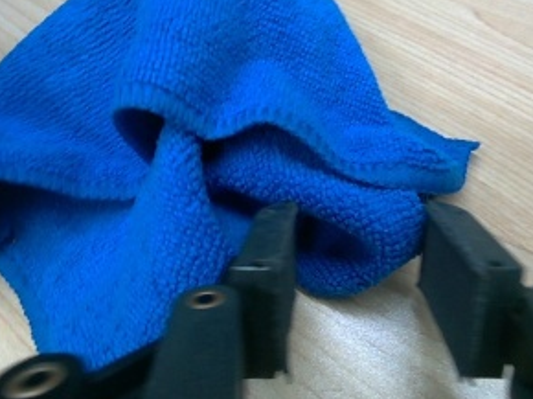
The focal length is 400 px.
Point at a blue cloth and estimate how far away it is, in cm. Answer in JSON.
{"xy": [182, 107], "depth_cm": 9.4}
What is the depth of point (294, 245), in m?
0.088
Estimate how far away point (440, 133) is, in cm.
14.9
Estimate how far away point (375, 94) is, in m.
0.119
